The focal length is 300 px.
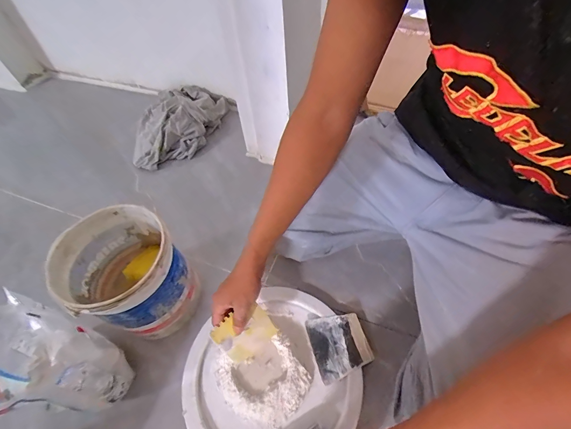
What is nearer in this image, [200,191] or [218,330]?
[218,330]

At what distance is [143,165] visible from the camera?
0.858 m

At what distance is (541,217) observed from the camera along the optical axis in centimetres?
35.5

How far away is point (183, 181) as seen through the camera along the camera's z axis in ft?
2.758

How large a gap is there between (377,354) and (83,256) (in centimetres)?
55.1

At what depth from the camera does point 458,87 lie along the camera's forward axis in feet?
0.899

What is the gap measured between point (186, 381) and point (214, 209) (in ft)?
1.331

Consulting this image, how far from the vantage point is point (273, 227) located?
0.444 m

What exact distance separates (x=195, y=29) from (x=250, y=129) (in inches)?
10.28

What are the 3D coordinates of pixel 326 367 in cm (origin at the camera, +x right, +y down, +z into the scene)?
(7.0, 26.4, 51.9)

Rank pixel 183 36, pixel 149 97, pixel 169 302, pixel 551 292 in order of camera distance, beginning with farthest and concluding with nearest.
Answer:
pixel 149 97
pixel 183 36
pixel 169 302
pixel 551 292

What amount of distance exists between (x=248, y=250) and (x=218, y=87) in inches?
29.56

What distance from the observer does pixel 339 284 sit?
0.614m

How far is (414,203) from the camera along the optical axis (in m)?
0.445

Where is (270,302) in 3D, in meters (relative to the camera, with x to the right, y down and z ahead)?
(-0.031, 0.174, 0.600)

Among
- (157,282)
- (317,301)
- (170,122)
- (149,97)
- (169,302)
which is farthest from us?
(149,97)

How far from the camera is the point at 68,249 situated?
1.621ft

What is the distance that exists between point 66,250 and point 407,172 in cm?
55.5

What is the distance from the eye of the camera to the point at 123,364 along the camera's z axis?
20.21 inches

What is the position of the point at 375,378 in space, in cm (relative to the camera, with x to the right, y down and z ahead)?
(15.8, 28.7, 52.9)

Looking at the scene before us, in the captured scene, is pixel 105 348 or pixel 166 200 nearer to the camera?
pixel 105 348

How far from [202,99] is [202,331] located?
691 millimetres
